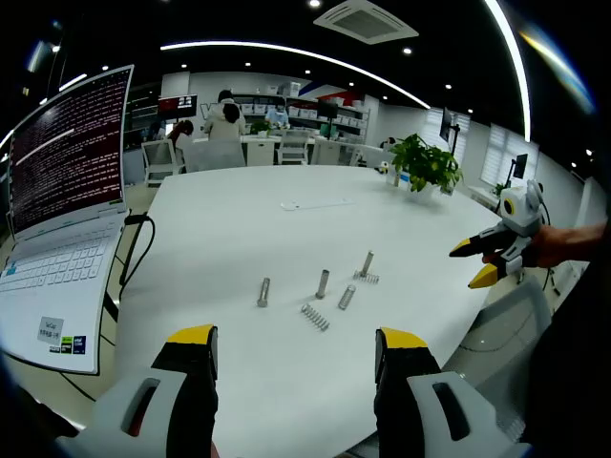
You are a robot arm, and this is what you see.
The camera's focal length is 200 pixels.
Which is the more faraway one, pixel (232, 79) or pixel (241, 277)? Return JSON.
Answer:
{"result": "pixel (232, 79)"}
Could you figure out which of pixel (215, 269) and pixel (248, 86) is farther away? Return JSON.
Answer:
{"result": "pixel (248, 86)"}
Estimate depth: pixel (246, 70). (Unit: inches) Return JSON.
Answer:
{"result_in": 120.1}
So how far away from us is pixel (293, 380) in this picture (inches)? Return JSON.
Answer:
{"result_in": 8.6}
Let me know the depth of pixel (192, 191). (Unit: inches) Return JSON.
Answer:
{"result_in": 28.8}
